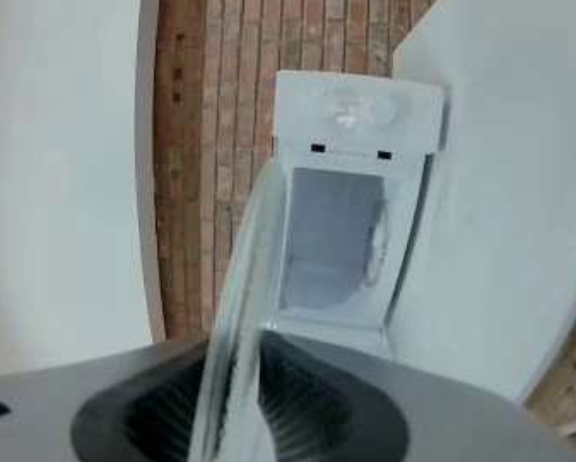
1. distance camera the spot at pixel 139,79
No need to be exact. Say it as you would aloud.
Fifty-seven centimetres
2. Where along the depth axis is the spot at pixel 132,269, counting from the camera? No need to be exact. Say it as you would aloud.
Seventy-five centimetres
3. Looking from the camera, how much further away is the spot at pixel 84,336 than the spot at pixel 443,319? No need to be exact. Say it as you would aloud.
Sixty centimetres
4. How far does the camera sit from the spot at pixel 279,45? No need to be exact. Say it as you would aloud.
Sixty-three centimetres
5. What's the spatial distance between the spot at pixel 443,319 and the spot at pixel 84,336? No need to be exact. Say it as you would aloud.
One hundred thirty-one centimetres
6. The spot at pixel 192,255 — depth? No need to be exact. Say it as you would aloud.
Eighty-eight centimetres
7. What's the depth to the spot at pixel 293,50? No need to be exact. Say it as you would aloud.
Sixty-three centimetres
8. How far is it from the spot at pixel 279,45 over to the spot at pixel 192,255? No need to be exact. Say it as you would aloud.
Seventy-four centimetres
